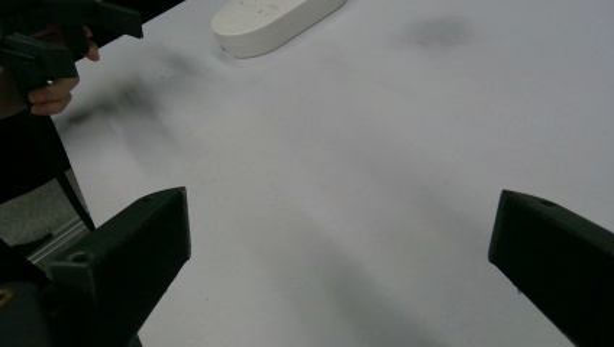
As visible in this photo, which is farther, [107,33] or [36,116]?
[107,33]

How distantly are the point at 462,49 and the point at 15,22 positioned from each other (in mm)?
381

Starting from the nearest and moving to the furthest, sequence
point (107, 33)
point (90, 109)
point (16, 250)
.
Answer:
point (90, 109) → point (107, 33) → point (16, 250)

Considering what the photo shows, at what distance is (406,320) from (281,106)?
0.673ft

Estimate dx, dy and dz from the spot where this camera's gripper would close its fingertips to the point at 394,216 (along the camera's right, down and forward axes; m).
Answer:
(0.047, 0.021, 0.087)

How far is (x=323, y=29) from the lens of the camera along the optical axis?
356 millimetres

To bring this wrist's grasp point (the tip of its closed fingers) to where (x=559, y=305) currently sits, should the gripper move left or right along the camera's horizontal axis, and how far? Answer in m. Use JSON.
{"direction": "right", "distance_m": 0.048}

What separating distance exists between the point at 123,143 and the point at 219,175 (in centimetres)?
13.6

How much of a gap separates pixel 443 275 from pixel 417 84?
0.16 metres

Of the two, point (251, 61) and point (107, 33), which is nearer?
point (251, 61)

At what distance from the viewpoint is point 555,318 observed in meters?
0.07

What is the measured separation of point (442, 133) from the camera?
22.8 cm

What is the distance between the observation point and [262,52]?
1.166 ft

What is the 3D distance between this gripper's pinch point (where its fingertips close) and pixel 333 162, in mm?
127

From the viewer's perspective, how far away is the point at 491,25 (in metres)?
0.29

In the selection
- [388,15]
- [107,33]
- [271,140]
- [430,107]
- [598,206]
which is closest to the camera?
[598,206]

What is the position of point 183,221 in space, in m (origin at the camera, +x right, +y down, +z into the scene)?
(-0.034, 0.013, 0.087)

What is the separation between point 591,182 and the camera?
0.18 m

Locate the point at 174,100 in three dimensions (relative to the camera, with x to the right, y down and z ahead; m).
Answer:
(-0.147, -0.081, 0.349)

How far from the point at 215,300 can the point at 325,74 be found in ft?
0.72

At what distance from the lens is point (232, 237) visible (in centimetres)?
22.2

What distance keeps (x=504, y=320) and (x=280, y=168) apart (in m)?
0.17

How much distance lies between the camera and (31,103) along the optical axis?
315mm

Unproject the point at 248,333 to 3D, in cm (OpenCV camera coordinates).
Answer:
(-3.3, 9.2, 18.0)

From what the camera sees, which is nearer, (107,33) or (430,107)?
(430,107)

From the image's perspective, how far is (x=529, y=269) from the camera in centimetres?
7.8

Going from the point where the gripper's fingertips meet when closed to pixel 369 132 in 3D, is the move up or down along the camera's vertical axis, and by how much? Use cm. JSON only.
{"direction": "up", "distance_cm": 3.9}
